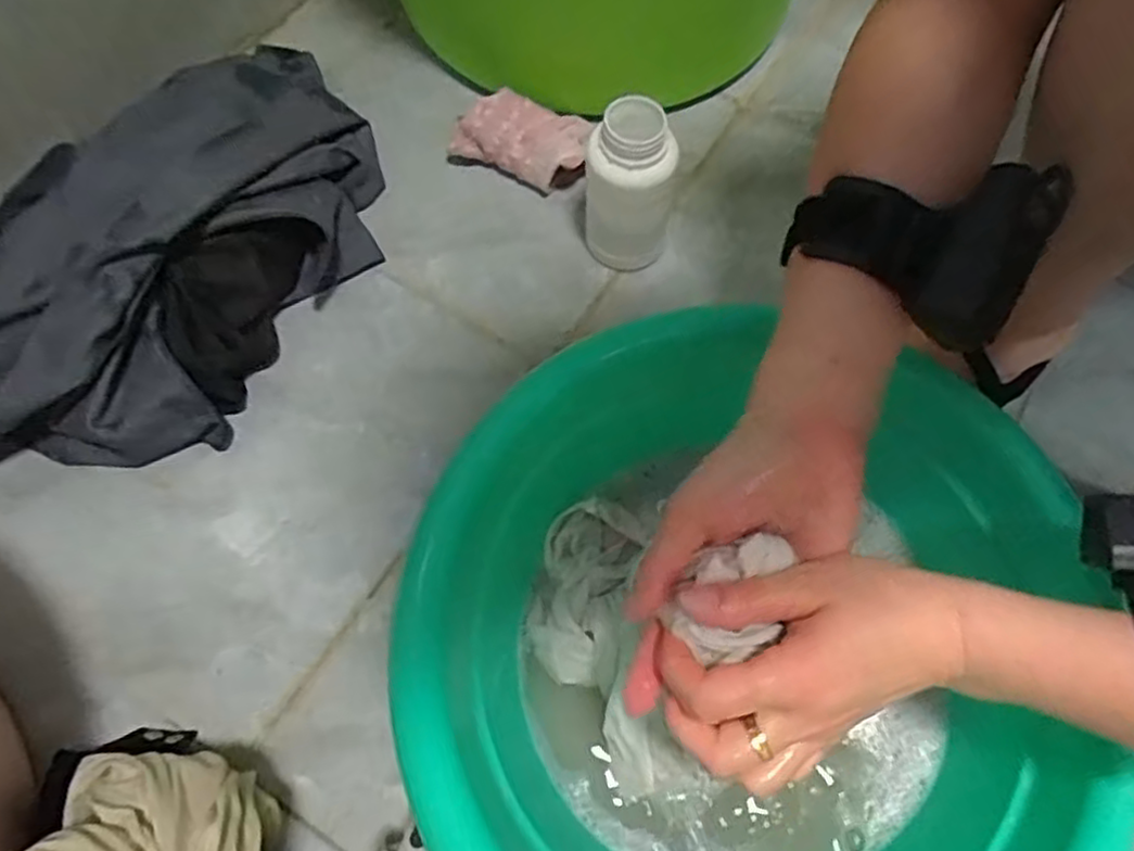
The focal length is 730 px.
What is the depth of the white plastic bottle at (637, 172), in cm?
51.0
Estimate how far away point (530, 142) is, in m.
0.550
